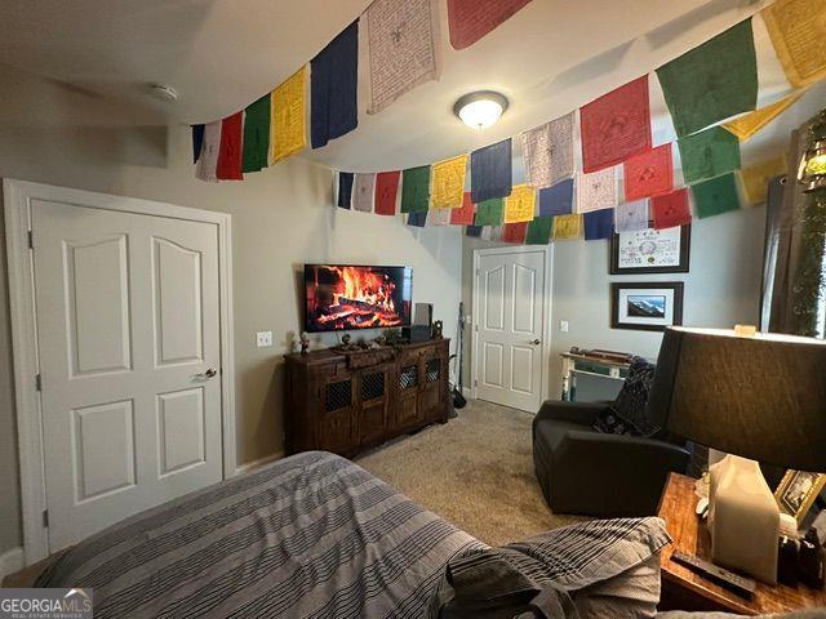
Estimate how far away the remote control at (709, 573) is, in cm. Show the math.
Opposite edges: (671, 555), (755, 592)
Actual span parallel to the image plane ≈ 24.3 cm
Apparent span = √((755 - 671)² + (592 - 555)²) = 92 px
Focal length ≈ 340 px
Distance from the camera = focal length · actual span / apparent span = 340 · 24.3 / 92 = 89.8 cm
